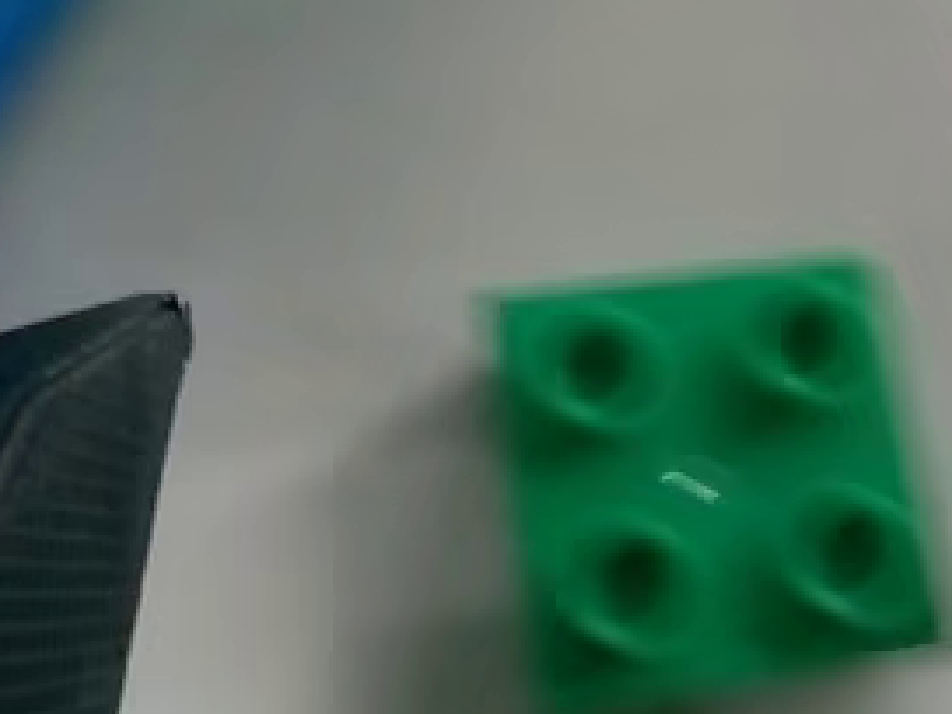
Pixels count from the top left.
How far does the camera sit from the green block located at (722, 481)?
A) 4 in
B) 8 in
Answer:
A
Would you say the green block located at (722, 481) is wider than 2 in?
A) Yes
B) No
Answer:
B
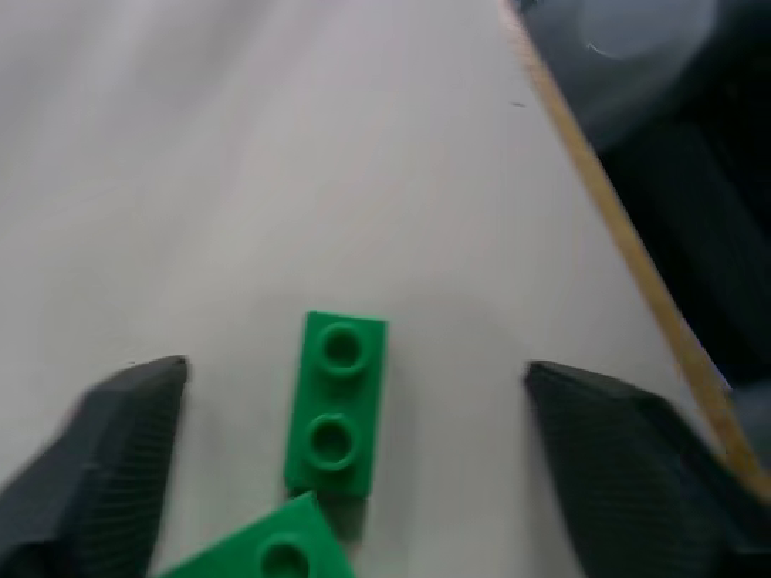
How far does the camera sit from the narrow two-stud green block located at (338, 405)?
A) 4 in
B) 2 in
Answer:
A
